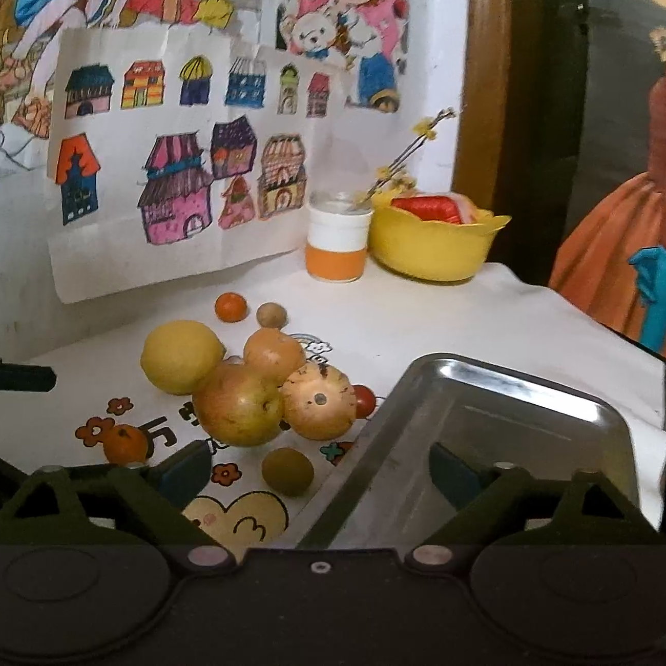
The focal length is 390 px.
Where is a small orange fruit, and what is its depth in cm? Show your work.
Pixel: (229, 308)
Endpoints: (214, 307), (247, 307)
Apparent size = 247 - 214 = 33 px
True size ≈ 3.3 cm
Distance from the camera = focal length · true size / apparent size = 390 · 3.3 / 33 = 39.0 cm
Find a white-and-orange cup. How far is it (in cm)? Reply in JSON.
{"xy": [337, 225], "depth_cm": 43.7}
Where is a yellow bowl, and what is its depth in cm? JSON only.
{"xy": [417, 248], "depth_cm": 46.1}
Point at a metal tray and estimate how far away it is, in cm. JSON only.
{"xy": [491, 415], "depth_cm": 28.4}
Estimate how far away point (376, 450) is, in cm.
24.3
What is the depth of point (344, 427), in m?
0.243
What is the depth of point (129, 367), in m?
0.305
